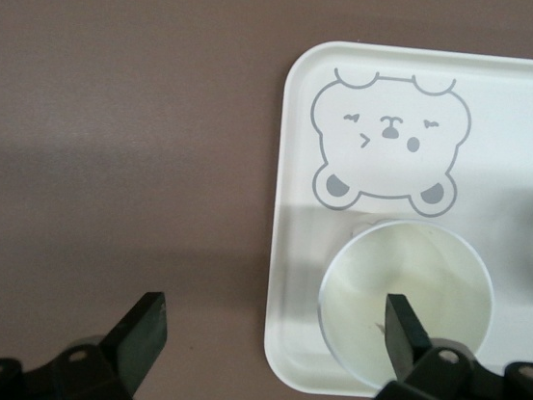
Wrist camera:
Which side edge, right or left, would the tray @ [495, 161] leave the frame through if it took the longest horizontal path out?
=> Left
If this photo were mirrored left to right, would the cup end up on the right half?
=> No
